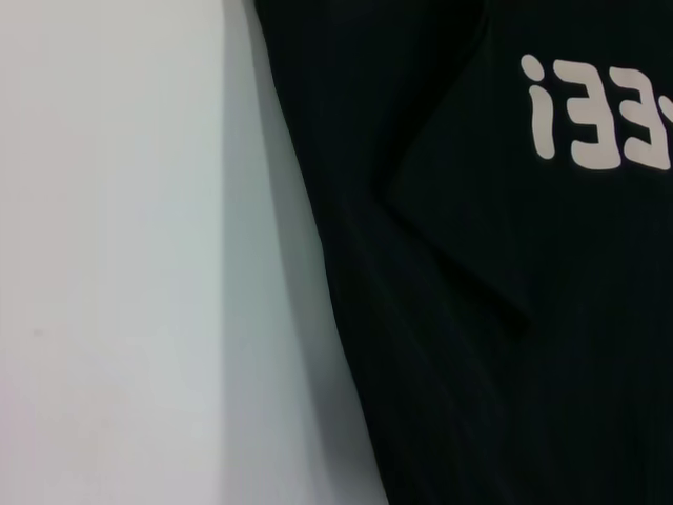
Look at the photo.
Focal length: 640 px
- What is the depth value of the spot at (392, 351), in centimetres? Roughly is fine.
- Roughly 20 centimetres from the viewpoint.
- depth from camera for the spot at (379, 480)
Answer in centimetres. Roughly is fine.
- Looks like 20 centimetres.
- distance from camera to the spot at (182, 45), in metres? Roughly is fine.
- Approximately 0.20 metres.
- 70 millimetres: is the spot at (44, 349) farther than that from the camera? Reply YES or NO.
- YES
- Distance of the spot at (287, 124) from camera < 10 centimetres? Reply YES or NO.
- NO
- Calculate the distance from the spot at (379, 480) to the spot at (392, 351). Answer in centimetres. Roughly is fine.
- Around 4 centimetres.
